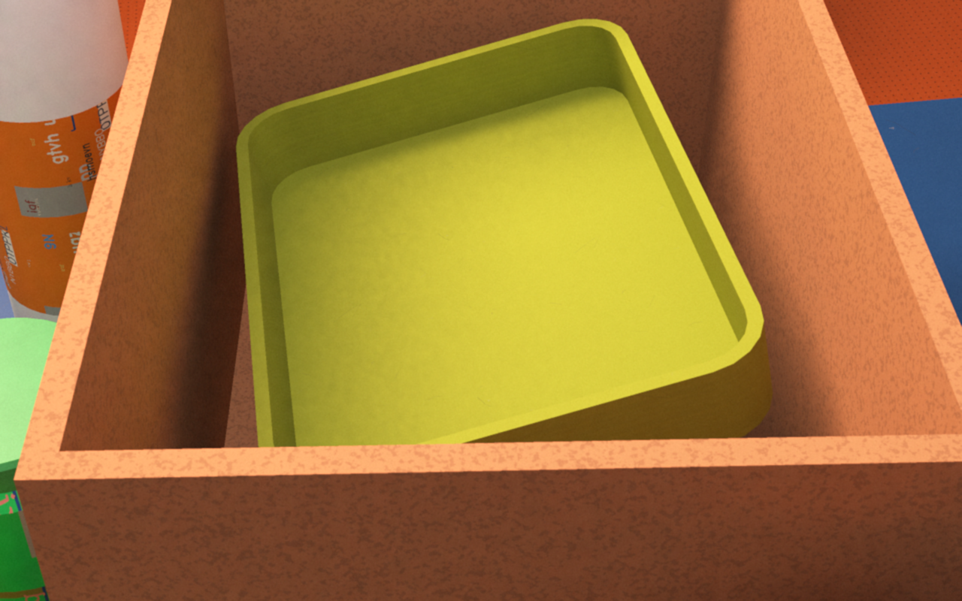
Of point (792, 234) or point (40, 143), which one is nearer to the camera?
point (792, 234)

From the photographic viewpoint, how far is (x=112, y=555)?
393 mm

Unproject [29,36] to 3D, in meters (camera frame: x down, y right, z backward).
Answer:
(-0.108, -0.184, -0.593)

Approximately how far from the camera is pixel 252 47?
715 mm

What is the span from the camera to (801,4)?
558mm

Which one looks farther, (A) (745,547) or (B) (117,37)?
(B) (117,37)

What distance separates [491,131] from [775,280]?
0.16 metres

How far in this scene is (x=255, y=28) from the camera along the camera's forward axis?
70.8 cm

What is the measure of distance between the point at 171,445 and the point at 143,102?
128mm

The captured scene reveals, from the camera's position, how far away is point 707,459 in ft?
1.24

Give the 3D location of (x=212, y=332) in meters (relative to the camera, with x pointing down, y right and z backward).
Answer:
(0.014, -0.119, -0.645)

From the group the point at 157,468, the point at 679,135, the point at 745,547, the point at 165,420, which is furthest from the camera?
the point at 679,135

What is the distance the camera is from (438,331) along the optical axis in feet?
1.95

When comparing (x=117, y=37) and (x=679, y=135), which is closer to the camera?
(x=117, y=37)

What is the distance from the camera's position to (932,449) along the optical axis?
0.38 metres

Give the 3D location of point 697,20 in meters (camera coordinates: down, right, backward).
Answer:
(-0.137, 0.106, -0.714)

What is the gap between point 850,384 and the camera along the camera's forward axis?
49.8cm

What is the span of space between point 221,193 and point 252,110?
0.08 m

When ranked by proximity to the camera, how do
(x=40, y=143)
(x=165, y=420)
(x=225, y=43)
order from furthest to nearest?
(x=225, y=43), (x=40, y=143), (x=165, y=420)

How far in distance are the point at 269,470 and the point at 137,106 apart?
0.18 metres

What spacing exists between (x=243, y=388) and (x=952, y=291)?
0.37m

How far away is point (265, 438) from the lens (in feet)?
1.71

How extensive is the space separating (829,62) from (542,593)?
9.15 inches
